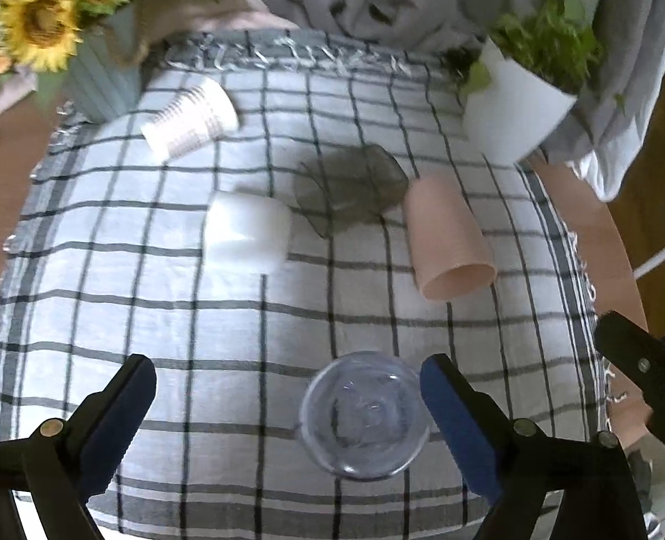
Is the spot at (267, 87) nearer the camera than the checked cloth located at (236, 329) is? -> Nope.
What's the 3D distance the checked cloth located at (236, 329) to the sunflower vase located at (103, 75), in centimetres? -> About 34.0 centimeters.
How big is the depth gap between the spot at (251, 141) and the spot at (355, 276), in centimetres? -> About 5.4 centimeters.
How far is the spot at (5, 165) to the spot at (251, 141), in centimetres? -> About 38.5 centimeters.
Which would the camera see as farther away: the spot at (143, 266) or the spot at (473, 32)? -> The spot at (473, 32).
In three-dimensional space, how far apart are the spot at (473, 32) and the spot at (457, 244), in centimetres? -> About 45.6 centimeters.
